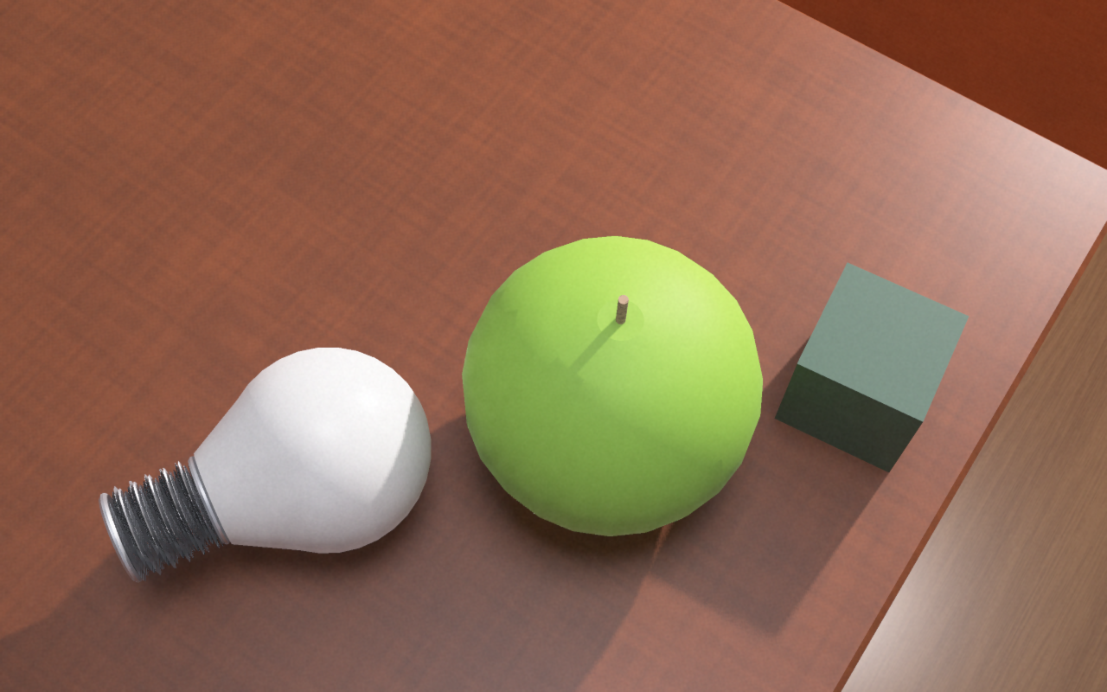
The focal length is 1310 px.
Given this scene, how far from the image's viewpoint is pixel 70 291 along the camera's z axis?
405mm

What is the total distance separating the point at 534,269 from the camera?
1.108ft

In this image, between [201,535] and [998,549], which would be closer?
[201,535]

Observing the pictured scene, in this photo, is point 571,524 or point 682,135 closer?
point 571,524

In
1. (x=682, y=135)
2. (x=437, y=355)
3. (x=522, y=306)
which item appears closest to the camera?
(x=522, y=306)

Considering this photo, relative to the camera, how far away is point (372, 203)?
42.1cm

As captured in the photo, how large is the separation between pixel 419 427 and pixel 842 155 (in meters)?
0.180

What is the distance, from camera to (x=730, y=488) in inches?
14.93

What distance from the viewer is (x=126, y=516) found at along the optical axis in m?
0.331

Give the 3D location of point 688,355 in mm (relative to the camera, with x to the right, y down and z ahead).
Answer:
(33, 2, 319)

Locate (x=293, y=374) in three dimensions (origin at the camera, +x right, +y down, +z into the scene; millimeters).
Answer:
(-67, 7, 336)

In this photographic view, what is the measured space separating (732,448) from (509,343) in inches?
2.44

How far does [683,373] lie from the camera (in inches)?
12.51

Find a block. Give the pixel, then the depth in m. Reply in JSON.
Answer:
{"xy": [871, 368], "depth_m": 0.357}

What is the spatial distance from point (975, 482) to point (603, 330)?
3.331ft

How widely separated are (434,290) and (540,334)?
93mm

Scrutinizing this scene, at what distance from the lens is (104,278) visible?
1.335 feet

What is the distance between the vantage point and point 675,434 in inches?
12.50
